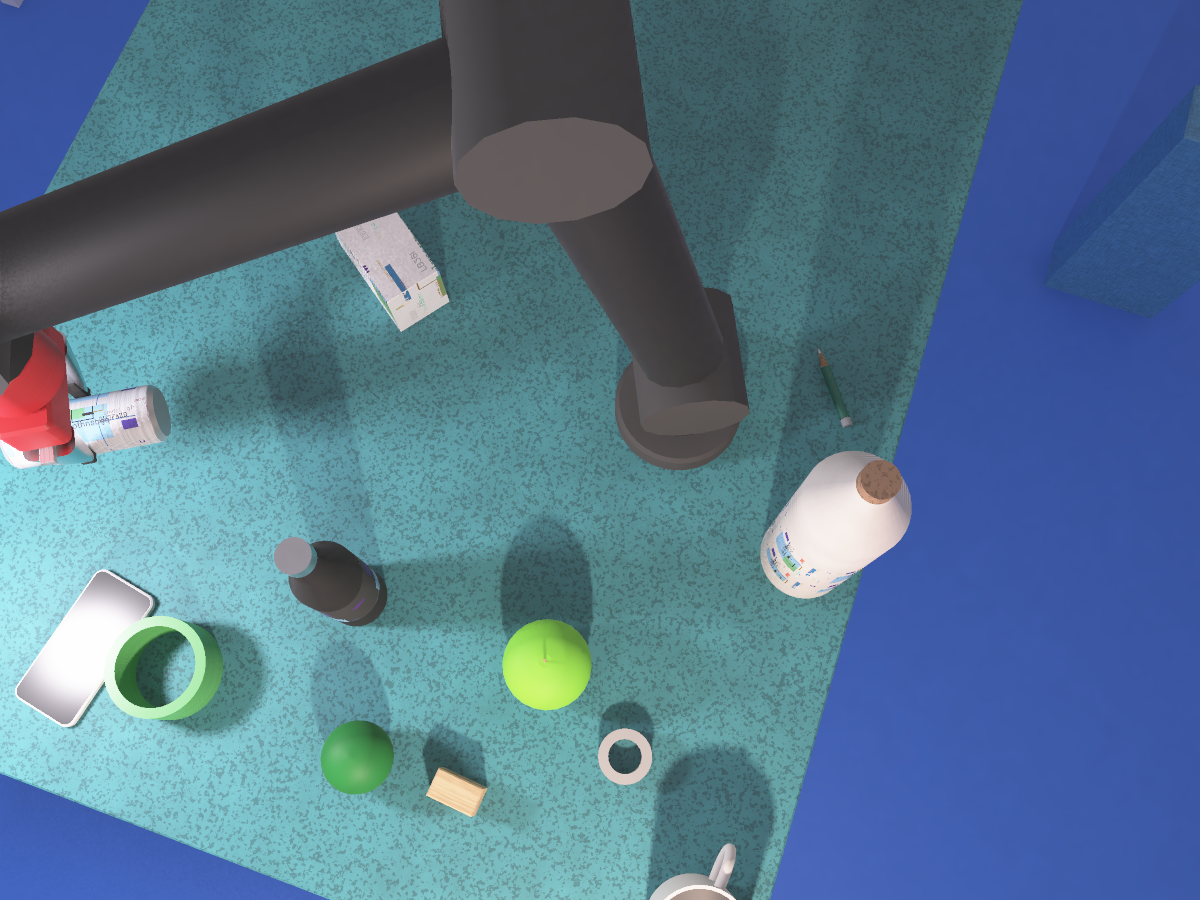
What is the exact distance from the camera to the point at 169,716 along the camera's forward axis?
0.99m

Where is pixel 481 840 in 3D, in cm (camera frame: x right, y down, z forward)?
(-11.2, 36.8, 100.0)

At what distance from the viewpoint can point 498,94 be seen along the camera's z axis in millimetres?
495

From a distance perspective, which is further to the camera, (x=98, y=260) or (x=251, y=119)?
(x=98, y=260)

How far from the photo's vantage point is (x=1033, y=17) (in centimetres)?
230.1

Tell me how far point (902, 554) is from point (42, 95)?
6.585 ft

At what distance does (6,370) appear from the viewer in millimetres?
720

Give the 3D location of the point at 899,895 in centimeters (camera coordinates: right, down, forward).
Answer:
(51.4, 76.4, 182.1)

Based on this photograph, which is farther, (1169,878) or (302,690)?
(1169,878)

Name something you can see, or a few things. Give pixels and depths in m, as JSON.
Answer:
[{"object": "ball", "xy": [357, 757], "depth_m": 0.958}]

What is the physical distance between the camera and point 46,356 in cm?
80.7

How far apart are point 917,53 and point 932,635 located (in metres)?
1.09

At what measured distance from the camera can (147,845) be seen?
184.6 centimetres

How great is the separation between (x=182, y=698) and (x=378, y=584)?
0.21m

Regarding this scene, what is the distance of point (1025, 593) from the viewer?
1961mm

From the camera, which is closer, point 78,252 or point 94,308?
point 78,252

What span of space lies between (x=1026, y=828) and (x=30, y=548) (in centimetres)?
162.9

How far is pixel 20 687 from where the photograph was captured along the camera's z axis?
1.03 metres
